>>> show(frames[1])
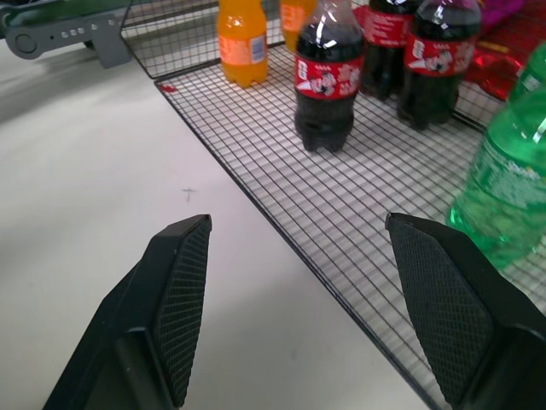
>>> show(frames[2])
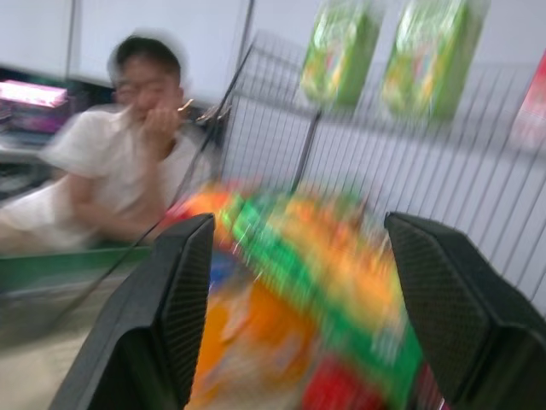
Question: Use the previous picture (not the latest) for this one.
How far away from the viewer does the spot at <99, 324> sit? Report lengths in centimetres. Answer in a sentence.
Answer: The distance from the camera to the spot at <99, 324> is 6.0 centimetres.

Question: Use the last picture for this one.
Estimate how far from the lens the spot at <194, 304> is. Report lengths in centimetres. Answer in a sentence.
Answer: Measured from the camera, the spot at <194, 304> is 7.7 centimetres away.

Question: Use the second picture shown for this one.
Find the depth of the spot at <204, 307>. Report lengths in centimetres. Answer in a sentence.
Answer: The range from the camera to the spot at <204, 307> is 8.6 centimetres.

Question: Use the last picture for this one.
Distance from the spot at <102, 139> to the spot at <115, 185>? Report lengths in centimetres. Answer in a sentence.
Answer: Measured in 3D, the distance from the spot at <115, 185> to the spot at <102, 139> is 12.8 centimetres.

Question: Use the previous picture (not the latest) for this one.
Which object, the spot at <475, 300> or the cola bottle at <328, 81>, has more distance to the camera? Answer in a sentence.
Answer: For the spot at <475, 300> versus the cola bottle at <328, 81>, the deeper object is the cola bottle at <328, 81>.

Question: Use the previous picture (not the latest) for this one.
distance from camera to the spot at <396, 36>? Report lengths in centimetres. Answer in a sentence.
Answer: The spot at <396, 36> appears at a camera distance of 34.8 centimetres.

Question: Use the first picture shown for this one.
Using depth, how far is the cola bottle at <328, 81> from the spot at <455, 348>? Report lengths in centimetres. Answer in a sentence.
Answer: The 3D distance between the cola bottle at <328, 81> and the spot at <455, 348> comes to 26.0 centimetres.

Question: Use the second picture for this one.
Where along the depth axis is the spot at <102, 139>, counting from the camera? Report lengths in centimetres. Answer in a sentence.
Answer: The estimated depth of the spot at <102, 139> from the camera is 89.7 centimetres.

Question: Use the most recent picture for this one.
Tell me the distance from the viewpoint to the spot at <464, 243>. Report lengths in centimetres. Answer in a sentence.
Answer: The scene depth at the spot at <464, 243> is 7.4 centimetres.

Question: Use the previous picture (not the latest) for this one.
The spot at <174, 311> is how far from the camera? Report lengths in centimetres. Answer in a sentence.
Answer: Looking through the camera, the spot at <174, 311> is about 6.8 centimetres away.

